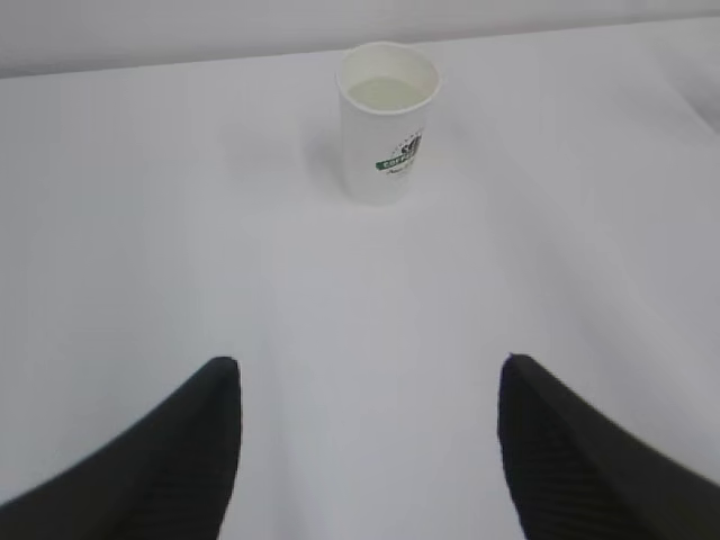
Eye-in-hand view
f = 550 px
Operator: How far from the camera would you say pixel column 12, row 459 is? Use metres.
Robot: 0.354 m
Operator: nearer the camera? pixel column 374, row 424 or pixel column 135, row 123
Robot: Pixel column 374, row 424
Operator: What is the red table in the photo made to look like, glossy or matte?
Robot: The table isn't red; its surface is a pale whitish grey.
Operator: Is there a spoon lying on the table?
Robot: No, there is no spoon on the table.
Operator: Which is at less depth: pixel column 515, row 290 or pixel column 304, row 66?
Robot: Pixel column 515, row 290
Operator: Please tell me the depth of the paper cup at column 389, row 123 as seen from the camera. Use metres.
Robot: 0.409 m
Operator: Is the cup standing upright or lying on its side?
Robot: Standing upright
